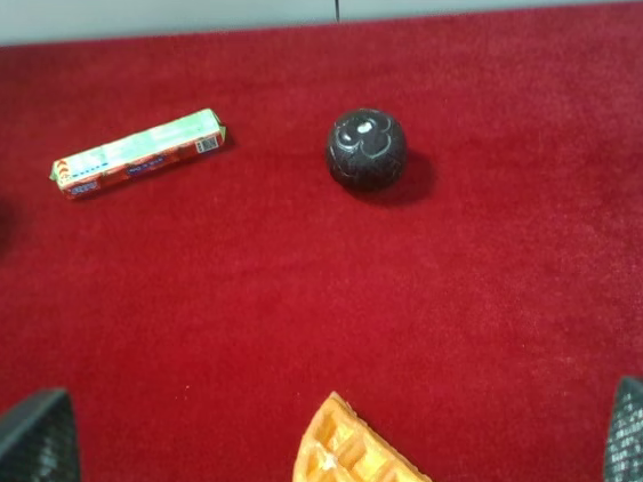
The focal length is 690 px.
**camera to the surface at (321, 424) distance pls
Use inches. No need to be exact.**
15 inches.

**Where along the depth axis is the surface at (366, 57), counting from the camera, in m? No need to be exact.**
0.60 meters, roughly.

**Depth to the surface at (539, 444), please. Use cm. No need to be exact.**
About 40 centimeters.

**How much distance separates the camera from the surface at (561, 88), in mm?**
Somewhere near 562 millimeters.

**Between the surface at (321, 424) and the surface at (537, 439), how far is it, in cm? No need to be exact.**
13 centimeters or so.

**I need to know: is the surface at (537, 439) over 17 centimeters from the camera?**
Yes

